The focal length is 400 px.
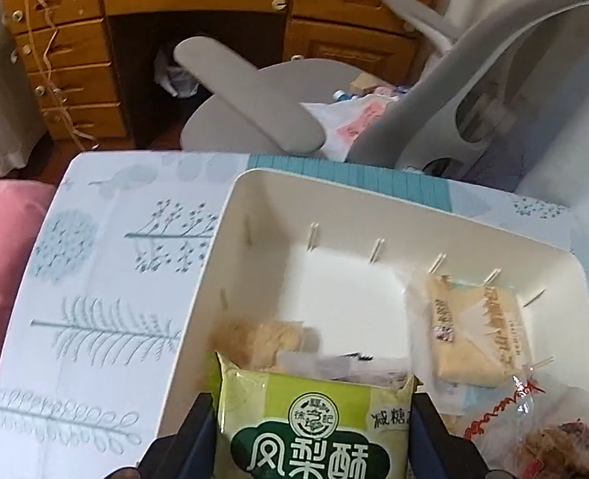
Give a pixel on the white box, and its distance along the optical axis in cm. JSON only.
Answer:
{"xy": [248, 227], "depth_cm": 33.8}

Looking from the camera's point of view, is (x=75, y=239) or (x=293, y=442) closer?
(x=293, y=442)

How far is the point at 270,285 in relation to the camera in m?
0.333

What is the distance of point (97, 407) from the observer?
0.267m

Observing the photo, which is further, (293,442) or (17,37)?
(17,37)

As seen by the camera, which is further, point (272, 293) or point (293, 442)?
point (272, 293)

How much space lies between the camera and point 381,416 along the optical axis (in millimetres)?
97

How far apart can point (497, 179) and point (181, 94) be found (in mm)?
1029

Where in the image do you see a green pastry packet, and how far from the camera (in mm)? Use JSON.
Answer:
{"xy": [312, 437], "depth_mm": 94}

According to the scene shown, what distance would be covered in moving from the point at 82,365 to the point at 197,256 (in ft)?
0.461

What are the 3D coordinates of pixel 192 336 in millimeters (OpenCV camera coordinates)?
(-63, 58, 234)

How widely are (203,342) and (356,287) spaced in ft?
0.476

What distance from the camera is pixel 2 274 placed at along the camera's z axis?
460mm

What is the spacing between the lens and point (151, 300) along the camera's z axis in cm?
32.6

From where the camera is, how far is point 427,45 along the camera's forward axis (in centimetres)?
86.6

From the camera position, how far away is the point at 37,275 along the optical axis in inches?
12.85

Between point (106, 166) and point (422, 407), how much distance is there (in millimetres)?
416

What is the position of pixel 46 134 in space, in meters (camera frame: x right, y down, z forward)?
(-0.928, -0.432, 1.258)

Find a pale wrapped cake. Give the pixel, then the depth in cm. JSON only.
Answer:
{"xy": [474, 333], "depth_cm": 27.5}

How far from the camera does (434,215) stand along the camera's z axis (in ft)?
0.959
